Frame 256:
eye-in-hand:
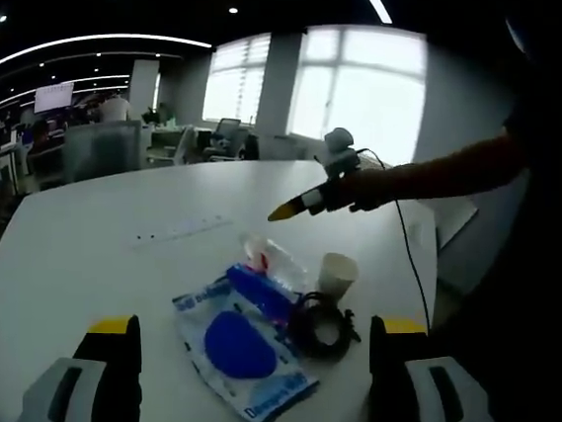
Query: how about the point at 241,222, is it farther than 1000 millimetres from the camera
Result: Nope.
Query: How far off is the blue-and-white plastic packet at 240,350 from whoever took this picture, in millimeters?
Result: 231
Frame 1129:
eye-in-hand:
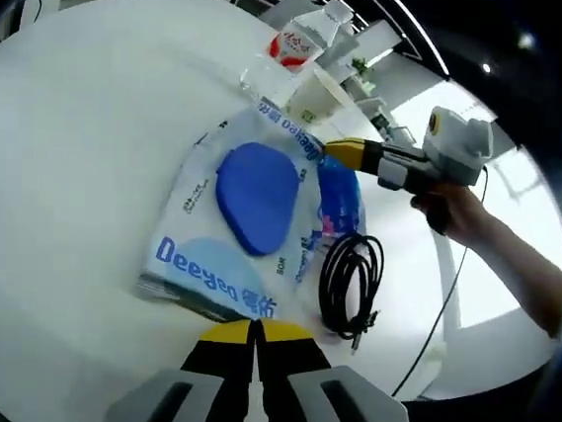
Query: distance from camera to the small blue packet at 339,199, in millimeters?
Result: 231
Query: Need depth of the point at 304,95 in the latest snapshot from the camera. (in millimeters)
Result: 245
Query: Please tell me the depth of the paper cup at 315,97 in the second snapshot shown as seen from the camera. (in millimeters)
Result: 240
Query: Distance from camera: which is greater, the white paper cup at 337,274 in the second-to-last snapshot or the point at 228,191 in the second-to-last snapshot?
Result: point at 228,191 in the second-to-last snapshot
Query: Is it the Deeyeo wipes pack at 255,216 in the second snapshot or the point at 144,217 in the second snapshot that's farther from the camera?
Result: Deeyeo wipes pack at 255,216 in the second snapshot
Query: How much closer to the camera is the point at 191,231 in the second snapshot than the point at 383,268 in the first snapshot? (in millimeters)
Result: 309
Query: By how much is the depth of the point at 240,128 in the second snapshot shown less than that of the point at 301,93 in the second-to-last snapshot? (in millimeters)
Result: 2323
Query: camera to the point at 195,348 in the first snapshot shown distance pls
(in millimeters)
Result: 219
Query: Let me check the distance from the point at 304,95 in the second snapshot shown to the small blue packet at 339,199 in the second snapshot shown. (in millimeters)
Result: 142
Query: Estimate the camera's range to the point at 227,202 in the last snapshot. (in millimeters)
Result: 148
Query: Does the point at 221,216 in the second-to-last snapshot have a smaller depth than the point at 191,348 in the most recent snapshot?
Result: Nope.
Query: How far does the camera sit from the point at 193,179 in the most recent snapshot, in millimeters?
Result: 140
